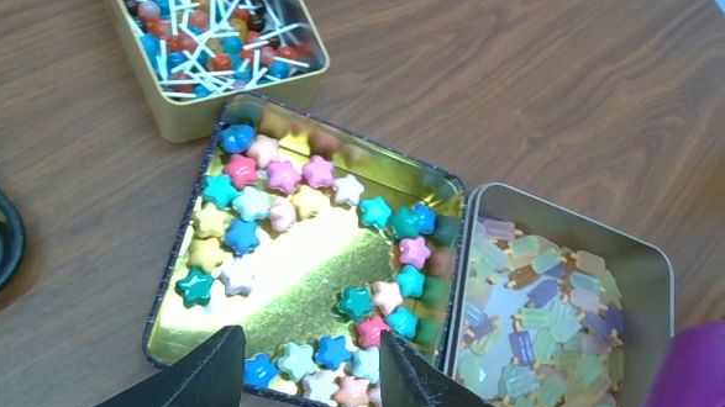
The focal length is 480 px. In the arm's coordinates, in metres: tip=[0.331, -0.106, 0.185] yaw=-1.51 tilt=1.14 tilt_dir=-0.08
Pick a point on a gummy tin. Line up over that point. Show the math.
Gummy tin: pixel (327, 254)
Going straight down, the gripper lands at: (243, 368)
Offset right in the image ≈ 0.054 m
Offset up in the image ≈ 0.079 m
Image right, in the arm's axes = (cos(yaw), sin(yaw)) = (cos(-1.51), sin(-1.51)) = (0.061, -0.998)
Image up, in the arm's axes = (-sin(yaw), cos(yaw)) = (0.998, 0.061)
Move = offset right × image right + offset up × image up = 0.054 × (0.061, -0.998) + 0.079 × (0.998, 0.061) = (0.082, -0.049) m
Goal = tip + move = (0.331, -0.106) + (0.082, -0.049) = (0.413, -0.155) m
Length of the move = √(0.082² + (-0.049)²) = 0.096 m
Lined up before the move (within 0.02 m)? 0.096 ≥ 0.02, so no
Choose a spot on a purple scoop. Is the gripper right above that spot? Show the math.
Purple scoop: pixel (684, 403)
Going straight down, the gripper lands at: (243, 368)
Offset right in the image ≈ 0.184 m
Offset up in the image ≈ -0.021 m
Image right, in the arm's axes = (cos(yaw), sin(yaw)) = (cos(-1.51), sin(-1.51)) = (0.061, -0.998)
Image up, in the arm's axes = (-sin(yaw), cos(yaw)) = (0.998, 0.061)
Move = offset right × image right + offset up × image up = 0.184 × (0.061, -0.998) + (-0.021) × (0.998, 0.061) = (-0.010, -0.185) m
Goal = tip + move = (0.331, -0.106) + (-0.010, -0.185) = (0.321, -0.291) m
Length of the move = √((-0.010)² + (-0.185)²) = 0.185 m
Lined up (within 0.02 m)? 0.185 ≥ 0.02, so no
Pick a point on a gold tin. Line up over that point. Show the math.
Gold tin: pixel (183, 120)
Going straight down, the gripper lands at: (243, 368)
Offset right in the image ≈ -0.049 m
Offset up in the image ≈ 0.150 m
Image right, in the arm's axes = (cos(yaw), sin(yaw)) = (cos(-1.51), sin(-1.51)) = (0.061, -0.998)
Image up, in the arm's axes = (-sin(yaw), cos(yaw)) = (0.998, 0.061)
Move = offset right × image right + offset up × image up = -0.049 × (0.061, -0.998) + 0.150 × (0.998, 0.061) = (0.147, 0.058) m
Goal = tip + move = (0.331, -0.106) + (0.147, 0.058) = (0.478, -0.048) m
Length of the move = √(0.147² + 0.058²) = 0.158 m
Lined up before the move (within 0.02 m)? 0.158 ≥ 0.02, so no
